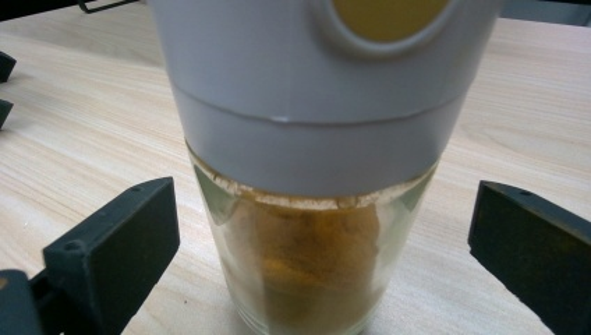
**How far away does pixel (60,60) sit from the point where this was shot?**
Maybe 14.1 inches.

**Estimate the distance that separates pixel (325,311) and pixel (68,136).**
Best guess: 9.8 inches.

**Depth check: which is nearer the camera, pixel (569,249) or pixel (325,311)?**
Pixel (569,249) is in front.

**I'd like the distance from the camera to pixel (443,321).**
I'd say 5.3 inches.

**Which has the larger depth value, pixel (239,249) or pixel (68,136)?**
I think pixel (68,136).

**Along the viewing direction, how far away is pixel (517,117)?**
About 10.4 inches.

